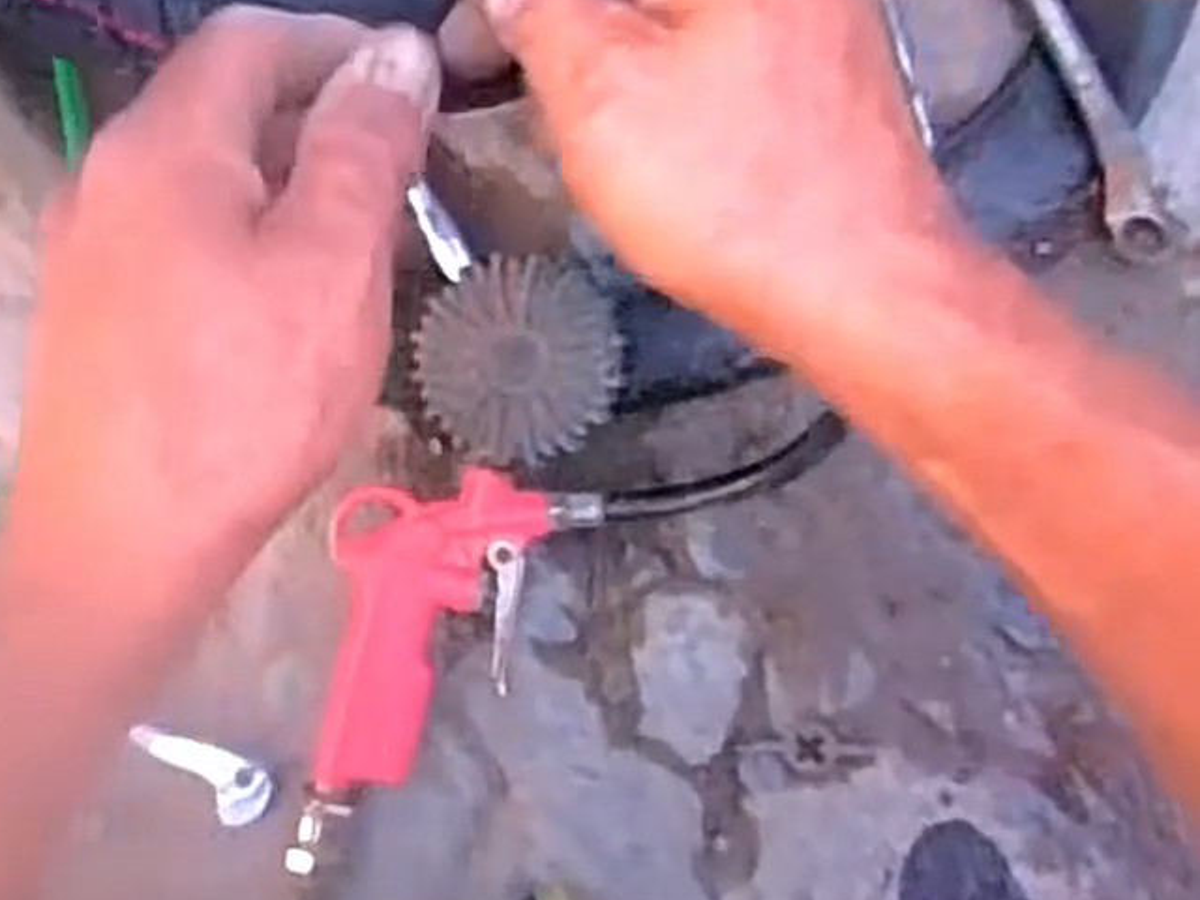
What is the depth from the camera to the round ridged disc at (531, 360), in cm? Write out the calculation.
Opposite edges: (503, 254), (503, 467)
Real size across the line of sight ≈ 7.2 cm
Apparent size = 467 − 254 = 213 px
Focal length ≈ 1490 px
Depth = focal length × real size ÷ apparent size = 1490 × 7.2 ÷ 213 = 50.4 cm
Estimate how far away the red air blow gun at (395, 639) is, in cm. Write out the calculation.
Opposite edges: (534, 490), (292, 874)
Real size across the line of sight ≈ 16.4 cm
Apparent size = √((534 − 292)² + (874 − 490)²) = 454 px
Depth = focal length × real size ÷ apparent size = 1490 × 16.4 ÷ 454 = 53.8 cm
